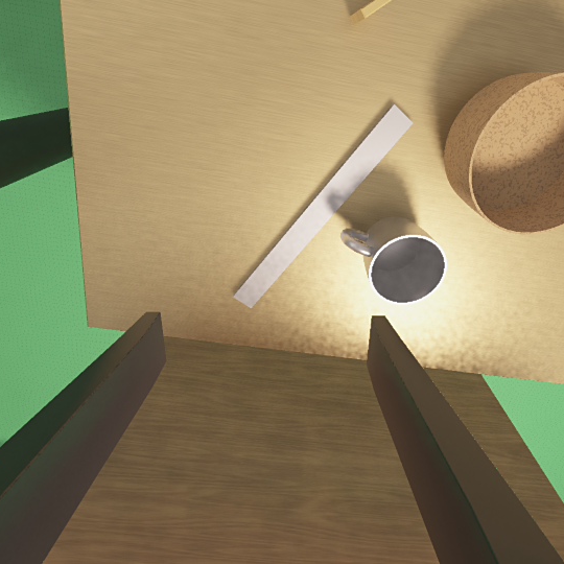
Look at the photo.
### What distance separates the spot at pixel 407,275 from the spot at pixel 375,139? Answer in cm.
Approximately 14 centimeters.

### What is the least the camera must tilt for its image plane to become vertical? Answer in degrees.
Approximately 62 degrees.

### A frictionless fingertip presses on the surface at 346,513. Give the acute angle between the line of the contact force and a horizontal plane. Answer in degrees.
Approximately 0 degrees.

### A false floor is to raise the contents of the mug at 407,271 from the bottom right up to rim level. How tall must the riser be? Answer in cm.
Approximately 6 centimeters.

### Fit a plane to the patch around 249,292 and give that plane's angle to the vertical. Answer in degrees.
Approximately 90 degrees.

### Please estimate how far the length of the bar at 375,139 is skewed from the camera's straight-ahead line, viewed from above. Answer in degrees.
Approximately 37 degrees.

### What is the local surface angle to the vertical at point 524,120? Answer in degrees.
Approximately 90 degrees.

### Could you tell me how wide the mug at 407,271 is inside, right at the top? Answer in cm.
Approximately 7 centimeters.

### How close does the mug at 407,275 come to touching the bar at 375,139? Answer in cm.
Approximately 2 centimeters.

